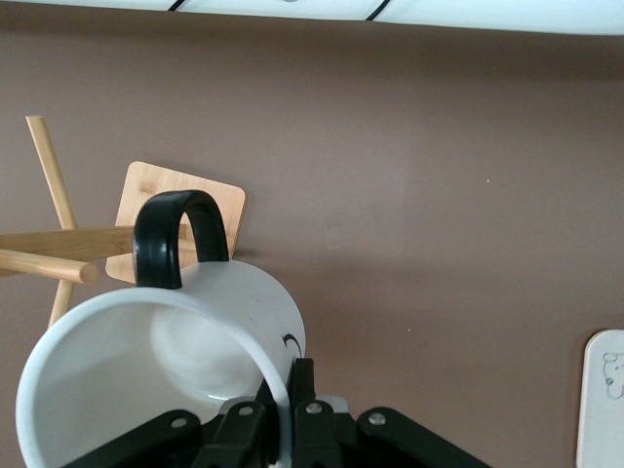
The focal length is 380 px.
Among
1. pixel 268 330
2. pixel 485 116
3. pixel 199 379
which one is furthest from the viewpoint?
pixel 485 116

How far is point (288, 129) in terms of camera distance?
0.50 meters

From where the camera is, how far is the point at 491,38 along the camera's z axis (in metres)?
0.49

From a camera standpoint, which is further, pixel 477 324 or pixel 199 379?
pixel 477 324

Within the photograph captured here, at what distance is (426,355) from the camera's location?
50.9 centimetres

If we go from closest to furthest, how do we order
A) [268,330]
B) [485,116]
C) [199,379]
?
1. [268,330]
2. [199,379]
3. [485,116]

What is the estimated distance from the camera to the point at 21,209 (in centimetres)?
51.1

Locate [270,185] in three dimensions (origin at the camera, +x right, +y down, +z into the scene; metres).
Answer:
(-0.059, -0.070, 0.502)

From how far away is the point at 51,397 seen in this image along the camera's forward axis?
0.14 metres

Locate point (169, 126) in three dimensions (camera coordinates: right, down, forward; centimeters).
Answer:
(-19.4, -14.9, 50.1)

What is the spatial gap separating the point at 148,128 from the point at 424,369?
493 mm

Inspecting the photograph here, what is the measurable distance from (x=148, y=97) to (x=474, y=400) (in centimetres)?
59.9

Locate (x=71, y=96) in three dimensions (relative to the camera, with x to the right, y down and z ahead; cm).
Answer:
(-32.6, -19.1, 50.2)

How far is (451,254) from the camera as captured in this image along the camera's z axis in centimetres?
50.2

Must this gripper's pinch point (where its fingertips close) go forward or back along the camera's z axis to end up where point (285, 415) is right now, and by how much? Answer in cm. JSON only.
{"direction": "back", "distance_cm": 3.8}

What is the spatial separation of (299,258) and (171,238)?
0.39 meters

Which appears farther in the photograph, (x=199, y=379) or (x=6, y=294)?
(x=6, y=294)

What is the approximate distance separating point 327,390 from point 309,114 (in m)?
0.37

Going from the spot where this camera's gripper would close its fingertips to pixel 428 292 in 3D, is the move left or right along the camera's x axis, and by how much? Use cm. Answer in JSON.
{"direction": "right", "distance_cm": 16.2}

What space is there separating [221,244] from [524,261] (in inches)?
18.48

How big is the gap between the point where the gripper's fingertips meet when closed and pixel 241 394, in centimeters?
4.3

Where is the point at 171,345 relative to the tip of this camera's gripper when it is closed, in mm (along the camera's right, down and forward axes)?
(-61, -9, 22)

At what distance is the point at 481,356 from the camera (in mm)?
508

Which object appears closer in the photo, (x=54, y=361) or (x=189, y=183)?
(x=54, y=361)

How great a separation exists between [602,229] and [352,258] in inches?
13.13

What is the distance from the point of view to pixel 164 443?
10.1 centimetres

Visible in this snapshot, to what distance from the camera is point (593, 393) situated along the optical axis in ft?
1.66
